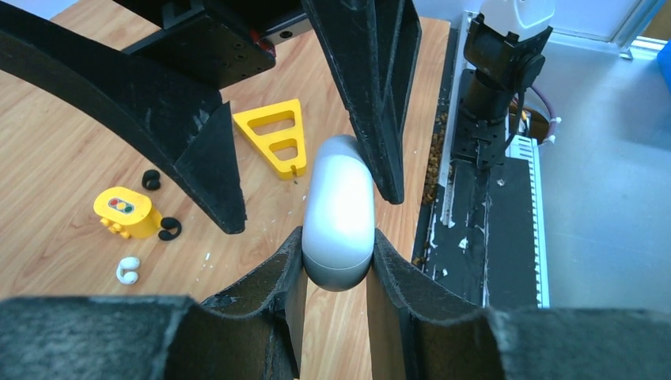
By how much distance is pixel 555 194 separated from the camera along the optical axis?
0.43 meters

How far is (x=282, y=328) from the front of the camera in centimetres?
7.2

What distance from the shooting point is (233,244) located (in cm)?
37.3

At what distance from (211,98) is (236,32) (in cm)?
4.4

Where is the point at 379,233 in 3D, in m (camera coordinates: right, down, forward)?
(0.015, 0.016, 0.134)

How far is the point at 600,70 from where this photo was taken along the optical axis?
596 millimetres

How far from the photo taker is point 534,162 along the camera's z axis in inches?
18.17

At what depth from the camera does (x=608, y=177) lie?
1.481 feet

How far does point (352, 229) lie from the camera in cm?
11.0

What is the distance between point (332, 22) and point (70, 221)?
1.388 ft

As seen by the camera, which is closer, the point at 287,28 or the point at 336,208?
the point at 336,208

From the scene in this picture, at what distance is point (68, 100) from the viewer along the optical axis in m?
0.12

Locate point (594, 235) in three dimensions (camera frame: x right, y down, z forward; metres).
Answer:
(0.298, 0.050, 0.398)

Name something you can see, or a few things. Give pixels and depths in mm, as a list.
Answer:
- yellow toy block (126, 213): 353 mm
- yellow triangle (277, 142): 444 mm
- white charging case (340, 198): 118 mm
- white earbud (126, 270): 347 mm
- black earbud (168, 229): 377 mm

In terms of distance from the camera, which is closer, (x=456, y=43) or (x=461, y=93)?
(x=461, y=93)

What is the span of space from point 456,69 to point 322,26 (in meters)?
0.55

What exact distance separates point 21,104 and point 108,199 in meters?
0.28

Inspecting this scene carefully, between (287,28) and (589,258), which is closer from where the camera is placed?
(287,28)
